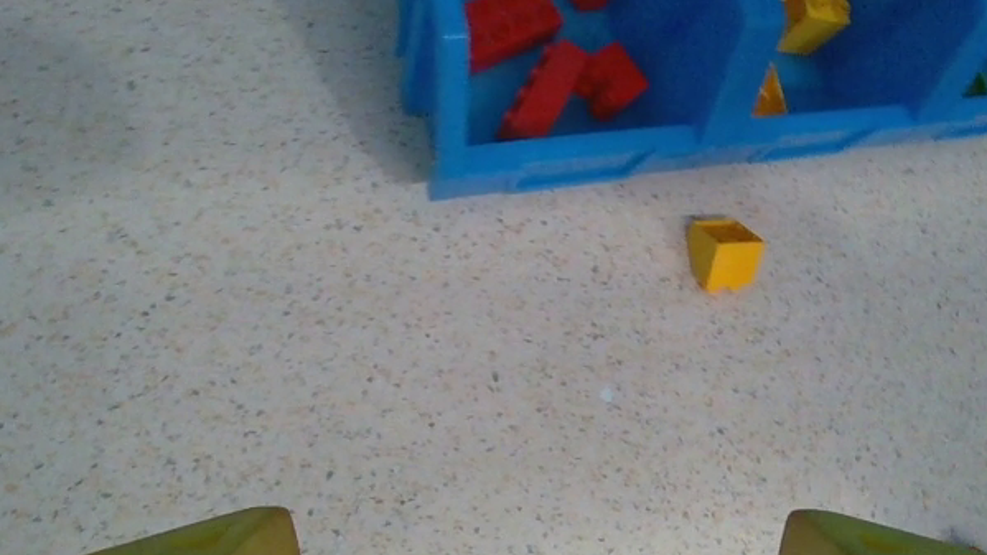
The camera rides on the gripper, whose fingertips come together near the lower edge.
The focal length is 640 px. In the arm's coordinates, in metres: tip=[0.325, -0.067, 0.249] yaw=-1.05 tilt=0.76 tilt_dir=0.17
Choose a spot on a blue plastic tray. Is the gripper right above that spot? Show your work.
Blue plastic tray: pixel (697, 12)
Where the gripper would land: (389, 483)
Error right in the picture ≈ 0.131 m
Error up in the picture ≈ 0.228 m
Picture right, in the arm's axes = (cos(yaw), sin(yaw)) = (cos(-1.05), sin(-1.05)) = (0.498, -0.867)
Picture up, in the arm's axes = (-sin(yaw), cos(yaw)) = (0.867, 0.498)
Move = error right × picture right + error up × picture up = 0.131 × (0.498, -0.867) + 0.228 × (0.867, 0.498) = (0.263, 0.000) m
New position = tip + move = (0.325, -0.067) + (0.263, 0.000) = (0.588, -0.067) m
Distance to move = √(0.263² + 0.000²) = 0.263 m
Lined up (within 0.02 m)? 0.263 ≥ 0.02, so no
